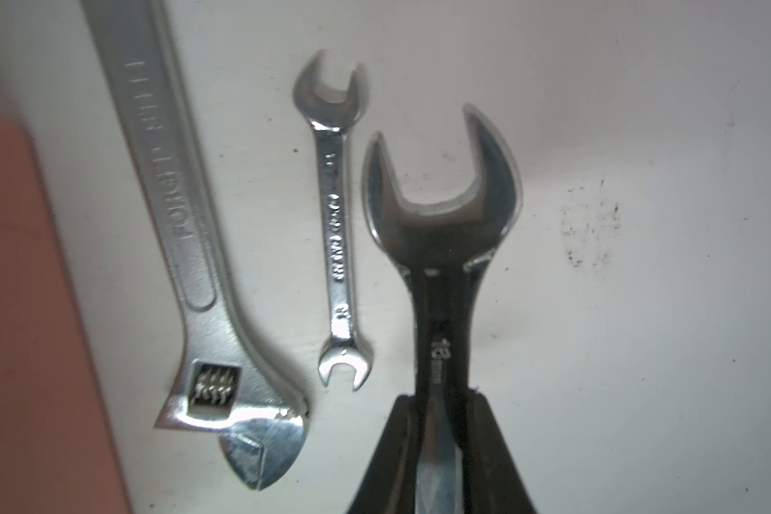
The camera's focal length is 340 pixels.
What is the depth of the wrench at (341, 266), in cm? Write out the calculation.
Actual span ≈ 13.9 cm
Opposite edges: (327, 101), (353, 390)
Apparent span = sqrt((353 - 327)^2 + (390 - 101)^2) = 290 px
Depth = focal length * actual span / apparent span = 340 * 13.9 / 290 = 16.3 cm
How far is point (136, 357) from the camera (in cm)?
16.1
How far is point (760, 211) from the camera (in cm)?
21.0
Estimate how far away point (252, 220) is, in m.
0.159
